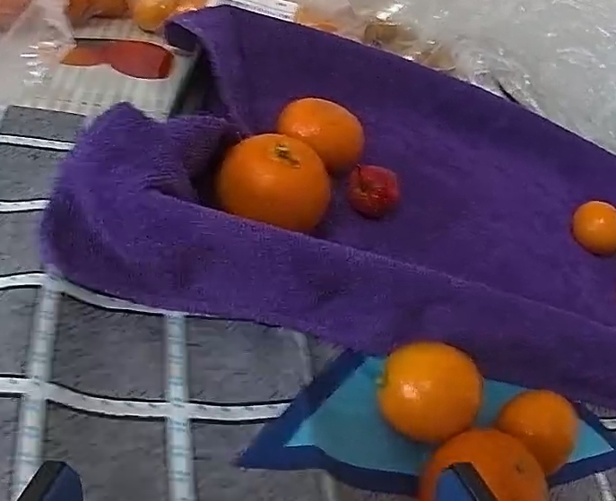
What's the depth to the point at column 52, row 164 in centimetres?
20.6

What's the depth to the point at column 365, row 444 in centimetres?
16.3

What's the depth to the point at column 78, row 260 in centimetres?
16.4

